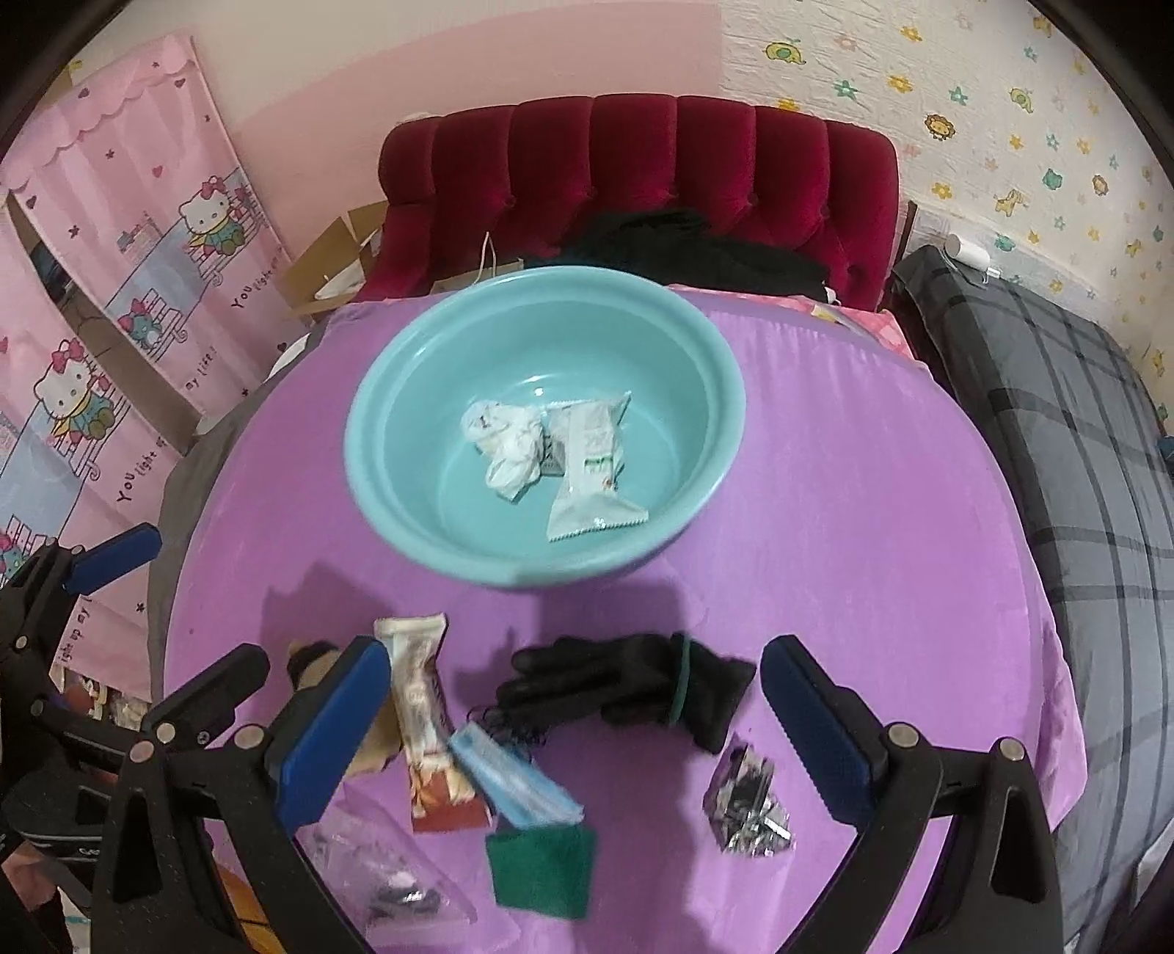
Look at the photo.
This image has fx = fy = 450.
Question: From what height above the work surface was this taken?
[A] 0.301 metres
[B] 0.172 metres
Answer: A

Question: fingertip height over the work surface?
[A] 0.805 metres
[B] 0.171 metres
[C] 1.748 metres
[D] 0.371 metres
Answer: B

